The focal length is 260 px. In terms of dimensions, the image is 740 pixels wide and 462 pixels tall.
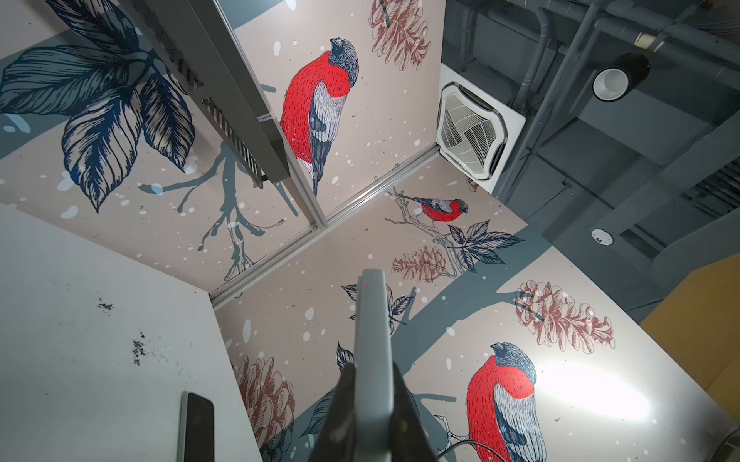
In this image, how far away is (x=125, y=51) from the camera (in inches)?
15.32

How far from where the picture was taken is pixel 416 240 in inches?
33.74

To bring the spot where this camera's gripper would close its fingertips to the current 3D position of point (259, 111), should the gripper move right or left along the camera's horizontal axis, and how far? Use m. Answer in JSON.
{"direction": "left", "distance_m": 0.209}

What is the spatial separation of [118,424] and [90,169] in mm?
389

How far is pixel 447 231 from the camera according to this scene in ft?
2.79

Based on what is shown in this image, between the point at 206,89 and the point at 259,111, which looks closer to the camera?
the point at 206,89

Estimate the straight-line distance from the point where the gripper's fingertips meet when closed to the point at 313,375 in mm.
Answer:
730

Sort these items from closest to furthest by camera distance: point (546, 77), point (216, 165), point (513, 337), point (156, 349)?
1. point (156, 349)
2. point (216, 165)
3. point (513, 337)
4. point (546, 77)

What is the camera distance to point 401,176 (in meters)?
0.98

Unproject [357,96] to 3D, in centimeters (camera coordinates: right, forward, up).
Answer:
(-3.0, 68.5, 31.7)

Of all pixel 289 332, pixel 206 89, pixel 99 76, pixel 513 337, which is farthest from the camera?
pixel 289 332

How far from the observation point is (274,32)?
486mm

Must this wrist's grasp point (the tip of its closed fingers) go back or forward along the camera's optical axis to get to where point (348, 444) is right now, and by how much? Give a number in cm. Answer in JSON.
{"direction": "back", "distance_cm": 3.1}

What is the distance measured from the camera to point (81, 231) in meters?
0.50

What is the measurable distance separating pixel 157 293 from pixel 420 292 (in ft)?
2.18

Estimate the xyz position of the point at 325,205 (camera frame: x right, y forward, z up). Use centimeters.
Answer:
(-14.6, 89.2, 6.2)

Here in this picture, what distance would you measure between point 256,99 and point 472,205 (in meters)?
0.70

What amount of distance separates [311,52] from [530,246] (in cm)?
76.2

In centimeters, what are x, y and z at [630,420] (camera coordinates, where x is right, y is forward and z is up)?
(60.1, 59.7, -41.9)

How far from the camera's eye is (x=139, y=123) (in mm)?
455

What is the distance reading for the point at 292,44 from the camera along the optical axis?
0.52 metres

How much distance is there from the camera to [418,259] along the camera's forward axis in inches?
32.43

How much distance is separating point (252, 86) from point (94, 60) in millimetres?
210

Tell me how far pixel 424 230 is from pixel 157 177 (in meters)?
0.71

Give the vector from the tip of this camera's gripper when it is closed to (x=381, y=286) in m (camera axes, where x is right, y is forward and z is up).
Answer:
(0.006, 0.010, 0.028)

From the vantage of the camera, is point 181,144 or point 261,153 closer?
point 261,153

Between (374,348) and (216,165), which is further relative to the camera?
(216,165)
